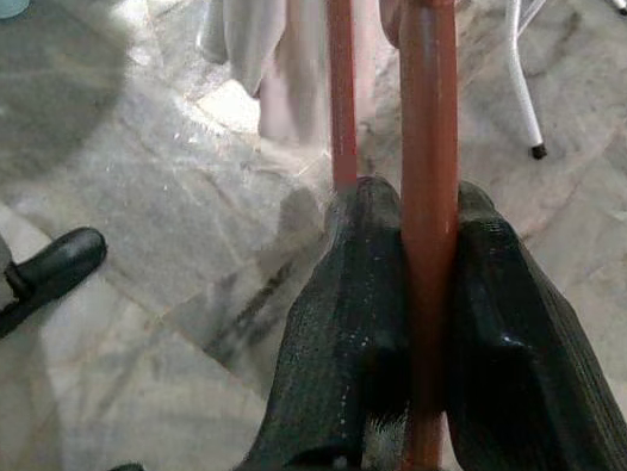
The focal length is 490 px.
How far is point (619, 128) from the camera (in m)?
1.02
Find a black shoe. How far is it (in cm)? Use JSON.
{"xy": [48, 266], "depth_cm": 64.5}
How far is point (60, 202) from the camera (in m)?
0.71
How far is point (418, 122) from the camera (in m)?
0.07
